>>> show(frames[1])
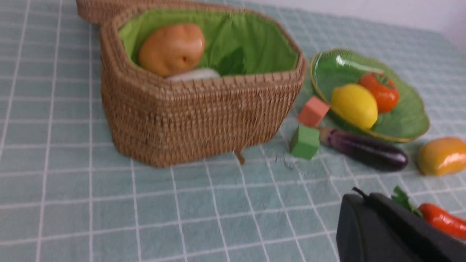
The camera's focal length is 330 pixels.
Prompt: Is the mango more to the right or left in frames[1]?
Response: Right.

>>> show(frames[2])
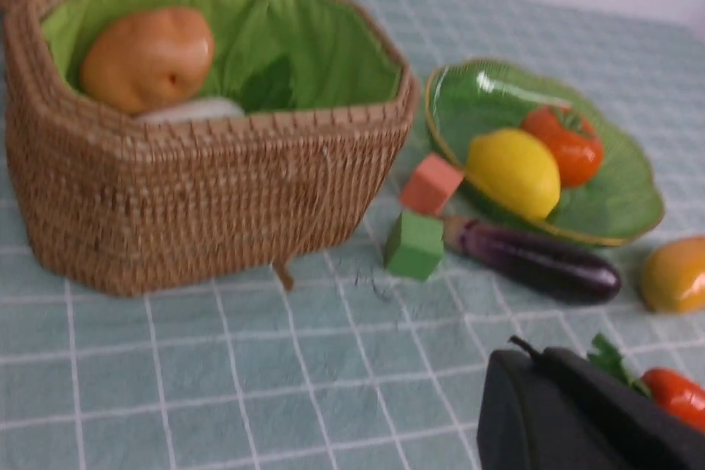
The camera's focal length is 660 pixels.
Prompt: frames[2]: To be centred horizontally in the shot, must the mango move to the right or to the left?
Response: Left.

